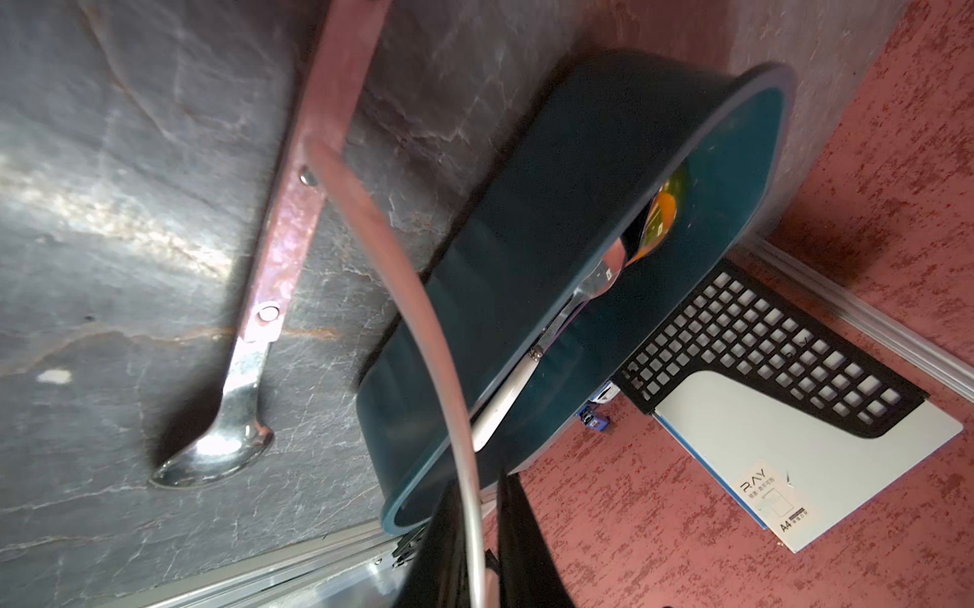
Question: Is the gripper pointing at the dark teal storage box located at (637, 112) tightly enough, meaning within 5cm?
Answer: no

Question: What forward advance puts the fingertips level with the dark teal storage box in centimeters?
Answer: Around 5.8cm to go.

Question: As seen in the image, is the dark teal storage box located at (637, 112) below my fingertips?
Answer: No.

